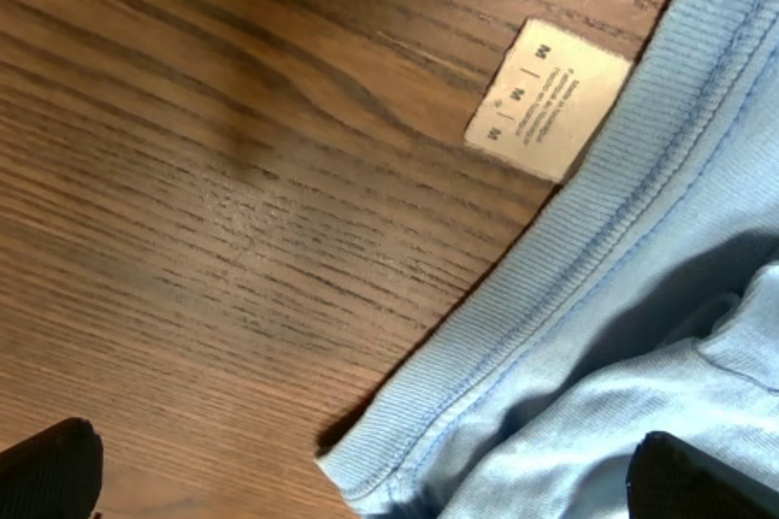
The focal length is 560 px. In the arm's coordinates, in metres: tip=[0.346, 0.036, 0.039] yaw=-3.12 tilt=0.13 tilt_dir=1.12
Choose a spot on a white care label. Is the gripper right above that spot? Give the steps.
White care label: at (560, 78)
Going straight down, the gripper lands at: (377, 286)
Error right in the picture ≈ 0.034 m
Error up in the picture ≈ 0.051 m
Picture right, in the arm's axes = (cos(yaw), sin(yaw)) = (cos(-3.12), sin(-3.12)) = (-1.000, -0.022)
Picture up, in the arm's axes = (-sin(yaw), cos(yaw)) = (0.022, -1.000)
Move = error right * picture right + error up * picture up = 0.034 * (-1.000, -0.022) + 0.051 * (0.022, -1.000) = (-0.033, -0.052) m
Goal = tip + move = (0.346, 0.036) + (-0.033, -0.052) = (0.313, -0.016) m
Length of the move = sqrt((-0.033)^2 + (-0.052)^2) = 0.062 m
Lined up (within 0.02 m)? 0.062 >= 0.02, so no
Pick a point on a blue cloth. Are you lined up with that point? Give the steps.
Blue cloth: at (695, 311)
Going straight down, the gripper lands at: (377, 286)
Error right in the picture ≈ 0.076 m
Error up in the picture ≈ -0.004 m
Picture right, in the arm's axes = (cos(yaw), sin(yaw)) = (cos(-3.12), sin(-3.12)) = (-1.000, -0.022)
Picture up, in the arm's axes = (-sin(yaw), cos(yaw)) = (0.022, -1.000)
Move = error right * picture right + error up * picture up = 0.076 * (-1.000, -0.022) + (-0.004) * (0.022, -1.000) = (-0.076, 0.002) m
Goal = tip + move = (0.346, 0.036) + (-0.076, 0.002) = (0.270, 0.038) m
Length of the move = sqrt((-0.076)^2 + 0.002^2) = 0.076 m
Lined up (within 0.02 m)? 0.076 >= 0.02, so no
